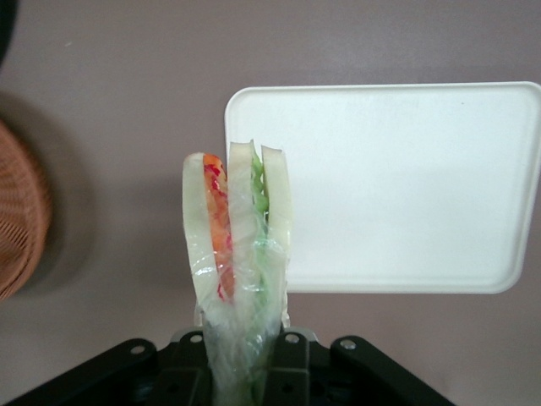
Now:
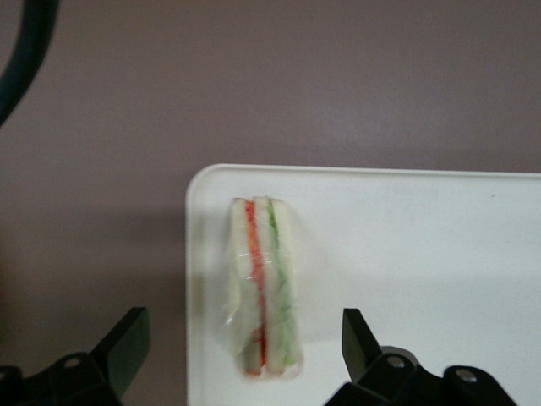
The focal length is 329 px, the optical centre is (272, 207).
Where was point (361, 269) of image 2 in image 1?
[359, 166]
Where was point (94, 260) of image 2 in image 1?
[157, 168]
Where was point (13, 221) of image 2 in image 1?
[95, 141]
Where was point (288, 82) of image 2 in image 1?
[299, 17]
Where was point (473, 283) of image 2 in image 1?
[446, 174]
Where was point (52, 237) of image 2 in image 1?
[125, 152]
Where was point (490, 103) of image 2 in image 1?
[463, 25]
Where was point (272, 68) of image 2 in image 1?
[286, 6]
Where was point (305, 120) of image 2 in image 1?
[313, 48]
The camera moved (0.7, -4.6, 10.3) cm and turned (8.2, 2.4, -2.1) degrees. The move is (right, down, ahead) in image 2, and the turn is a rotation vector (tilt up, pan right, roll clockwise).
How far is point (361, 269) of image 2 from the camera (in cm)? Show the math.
In image 1: (359, 166)
Lens distortion: small
Corrected for the turn = (359, 166) rotated by (-8.2, -2.4, 2.1) degrees = (344, 216)
Disparity in y = 216 - 269 = -53 px
Pixels from centre = 216 - 207 = 9 px
Depth = (focal length × move down - pixels from centre × move ahead) / disparity = (329 × (-4.6) - 9 × 10.3) / (-53) = (-1513.4 - 92.7) / (-53) = -1606.1 / (-53) = 30.3 cm
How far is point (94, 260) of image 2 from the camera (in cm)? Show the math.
In image 1: (157, 168)
Lens distortion: small
Corrected for the turn = (157, 168) rotated by (-8.2, -2.4, 2.1) degrees = (143, 211)
Disparity in x = 143 - 94 = 49 px
Pixels from centre = 143 - 272 = -129 px
Depth = (focal length × move right - pixels from centre × move ahead) / disparity = (329 × 0.7 - (-129) × 10.3) / 49 = (230.3 - (-1328.7)) / 49 = 1559 / 49 = 31.8 cm
